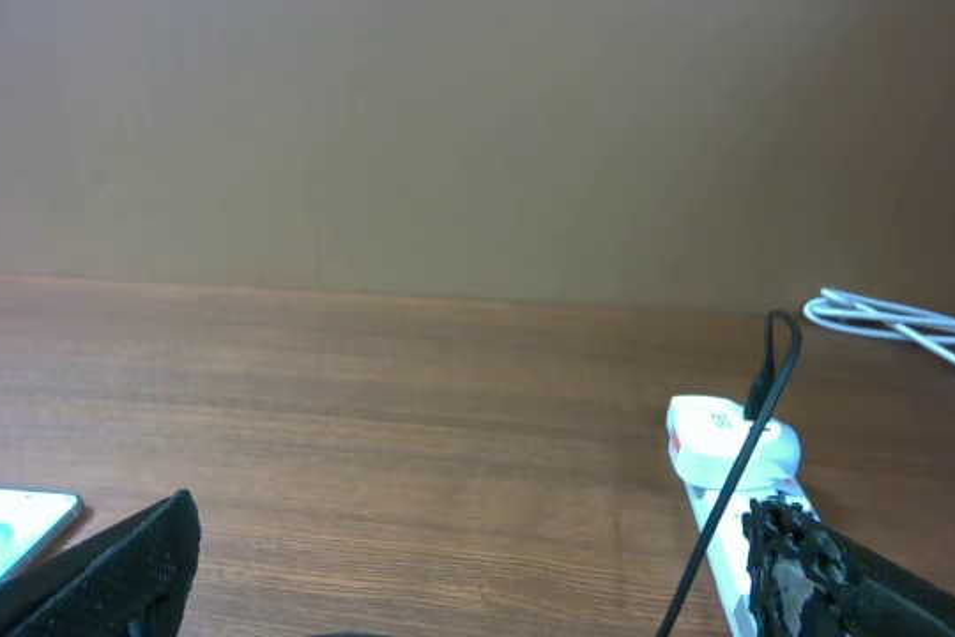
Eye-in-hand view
[request] Could you tell me how far to the left or right the phone is from the fingers in cm? Use a full sentence.
[reply] To be in line with the phone, the fingertips should slide 26.7 centimetres left.
[request] how far forward must the claw go to be level with the phone
Answer in cm. Use a full sentence.
[reply] Depth-wise, along the approach, the phone lies in front of the fingers by 17.2 centimetres.
